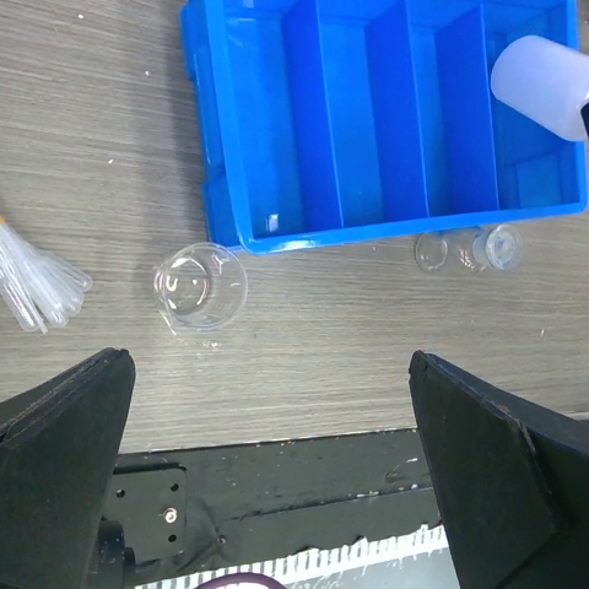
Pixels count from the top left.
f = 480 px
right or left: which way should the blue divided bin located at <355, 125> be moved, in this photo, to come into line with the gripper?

Left

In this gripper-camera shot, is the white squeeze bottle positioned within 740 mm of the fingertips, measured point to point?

Yes

